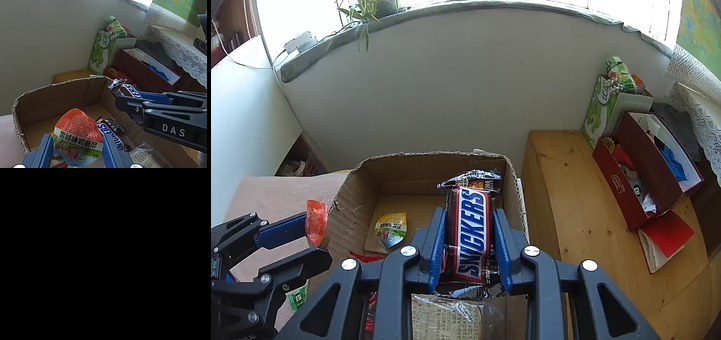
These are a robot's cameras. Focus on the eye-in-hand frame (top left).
camera distance difference the spot at pixel x=26, y=40 vs the spot at pixel x=62, y=155: 43.7cm
camera distance difference the spot at pixel x=141, y=110 vs the spot at pixel x=180, y=114: 4.5cm
camera distance difference the spot at pixel x=53, y=70 vs the small orange-and-white sealed snack cup located at x=77, y=139: 62.8cm
camera distance difference the spot at pixel x=27, y=73 vs the spot at pixel x=185, y=143: 54.1cm
3D dist the spot at pixel x=26, y=40 to the small orange-and-white sealed snack cup located at x=77, y=139: 55.8cm
